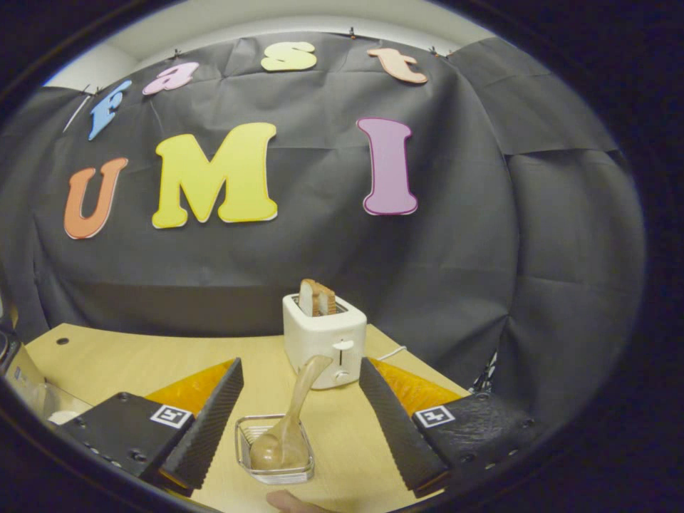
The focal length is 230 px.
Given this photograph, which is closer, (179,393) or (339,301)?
(179,393)

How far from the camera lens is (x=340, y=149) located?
551 millimetres

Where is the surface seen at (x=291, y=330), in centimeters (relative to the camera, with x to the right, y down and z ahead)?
(-9.4, 15.9, 42.0)

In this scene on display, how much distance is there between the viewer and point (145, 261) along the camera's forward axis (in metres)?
0.47

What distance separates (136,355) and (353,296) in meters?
0.62

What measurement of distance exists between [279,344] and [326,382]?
9.68 inches

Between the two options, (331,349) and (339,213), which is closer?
(331,349)

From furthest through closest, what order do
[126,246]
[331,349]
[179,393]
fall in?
1. [126,246]
2. [331,349]
3. [179,393]

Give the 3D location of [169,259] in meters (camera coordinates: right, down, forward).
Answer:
(-0.442, -0.002, 0.491)

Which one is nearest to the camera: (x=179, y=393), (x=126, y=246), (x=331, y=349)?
(x=179, y=393)

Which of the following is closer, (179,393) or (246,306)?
(179,393)

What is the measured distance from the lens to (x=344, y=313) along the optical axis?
0.41 m

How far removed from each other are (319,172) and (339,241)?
200mm

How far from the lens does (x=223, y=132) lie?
50.6 centimetres

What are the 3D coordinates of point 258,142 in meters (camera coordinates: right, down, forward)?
(-0.200, -0.349, 0.523)

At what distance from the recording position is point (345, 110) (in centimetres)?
55.2

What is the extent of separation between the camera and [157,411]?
0.148ft

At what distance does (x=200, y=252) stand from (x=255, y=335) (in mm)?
299

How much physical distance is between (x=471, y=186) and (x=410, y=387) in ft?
2.34

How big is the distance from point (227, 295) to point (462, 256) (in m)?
0.67

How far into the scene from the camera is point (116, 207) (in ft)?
1.45

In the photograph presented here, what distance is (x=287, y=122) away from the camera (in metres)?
0.53

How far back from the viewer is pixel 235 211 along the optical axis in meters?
0.52
